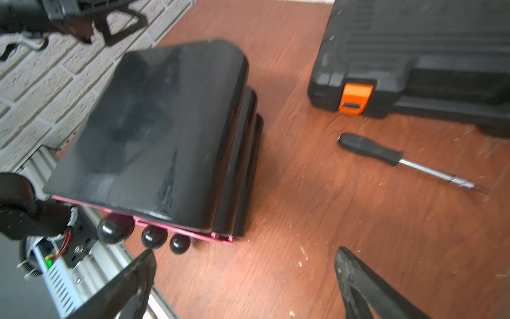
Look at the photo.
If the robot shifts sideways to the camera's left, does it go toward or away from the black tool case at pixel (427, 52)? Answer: Away from
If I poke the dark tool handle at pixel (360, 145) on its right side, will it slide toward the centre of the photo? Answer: Yes
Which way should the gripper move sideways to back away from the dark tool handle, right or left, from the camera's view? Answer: Left
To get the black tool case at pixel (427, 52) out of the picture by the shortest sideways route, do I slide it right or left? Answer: Right
